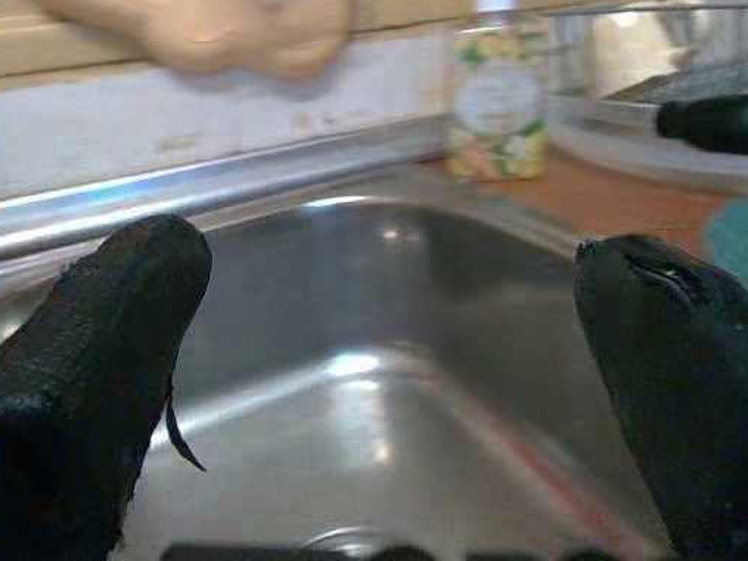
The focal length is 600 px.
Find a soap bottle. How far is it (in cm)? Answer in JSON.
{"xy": [499, 132], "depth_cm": 45.2}
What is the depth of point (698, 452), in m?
0.07
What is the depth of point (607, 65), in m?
0.53
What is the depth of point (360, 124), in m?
0.54
